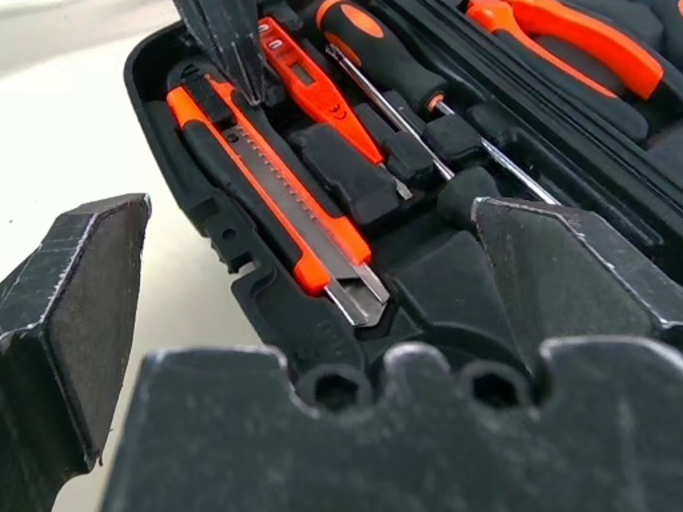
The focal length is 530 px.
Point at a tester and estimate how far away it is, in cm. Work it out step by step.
Position in the image: (303, 86)
Edge pixels: (300, 109), (331, 81)
Size in pixels = √((331 - 300)² + (109 - 81)²) = 42 px
Real size ≈ 1.9 cm
Depth = focal length × real size / size in pixels = 530 × 1.9 / 42 = 24.0 cm
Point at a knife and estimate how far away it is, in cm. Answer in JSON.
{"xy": [272, 180], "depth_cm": 21.2}
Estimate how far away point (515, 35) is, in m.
0.24
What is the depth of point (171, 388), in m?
0.05
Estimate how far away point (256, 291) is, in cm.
17.9
